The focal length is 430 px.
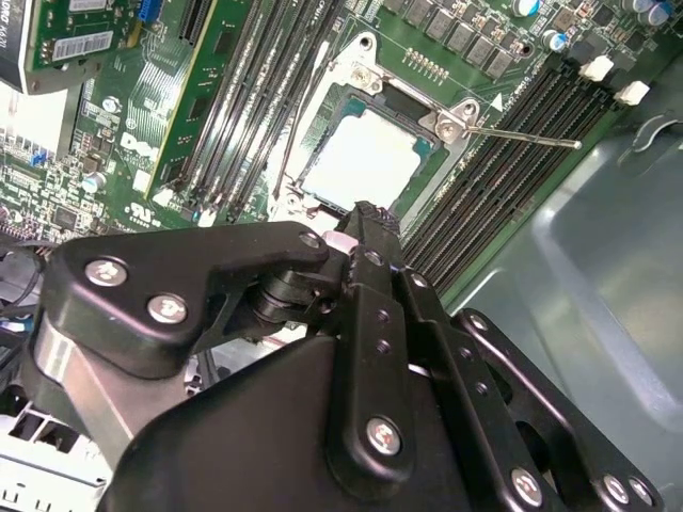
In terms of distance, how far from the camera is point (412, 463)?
0.061 m

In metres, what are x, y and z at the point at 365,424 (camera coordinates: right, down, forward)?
(0.004, 0.025, 0.063)

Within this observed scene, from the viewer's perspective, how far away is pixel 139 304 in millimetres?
66

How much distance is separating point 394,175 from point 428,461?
154mm

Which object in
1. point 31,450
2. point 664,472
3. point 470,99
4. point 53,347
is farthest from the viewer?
point 31,450

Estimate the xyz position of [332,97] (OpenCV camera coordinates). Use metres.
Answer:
(-0.003, -0.072, 0.194)

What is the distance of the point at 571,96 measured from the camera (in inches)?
7.36

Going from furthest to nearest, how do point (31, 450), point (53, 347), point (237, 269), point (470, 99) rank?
point (31, 450) → point (470, 99) → point (237, 269) → point (53, 347)

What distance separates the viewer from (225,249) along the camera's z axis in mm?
91

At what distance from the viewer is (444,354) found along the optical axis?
92 millimetres

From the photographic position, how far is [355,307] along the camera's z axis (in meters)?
0.090

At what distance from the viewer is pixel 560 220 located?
209 mm

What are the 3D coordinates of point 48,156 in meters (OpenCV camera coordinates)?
(-0.150, -0.050, 0.215)

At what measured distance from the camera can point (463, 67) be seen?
18.6cm

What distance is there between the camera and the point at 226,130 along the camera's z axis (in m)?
0.204

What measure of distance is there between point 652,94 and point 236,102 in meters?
0.186

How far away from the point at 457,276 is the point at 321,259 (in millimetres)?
154

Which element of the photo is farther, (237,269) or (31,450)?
(31,450)

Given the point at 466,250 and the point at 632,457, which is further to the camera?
the point at 466,250

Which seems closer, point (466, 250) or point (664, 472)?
point (664, 472)

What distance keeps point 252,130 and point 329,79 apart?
1.74 inches

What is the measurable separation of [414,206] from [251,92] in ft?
0.321

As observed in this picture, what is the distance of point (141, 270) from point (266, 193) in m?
0.155
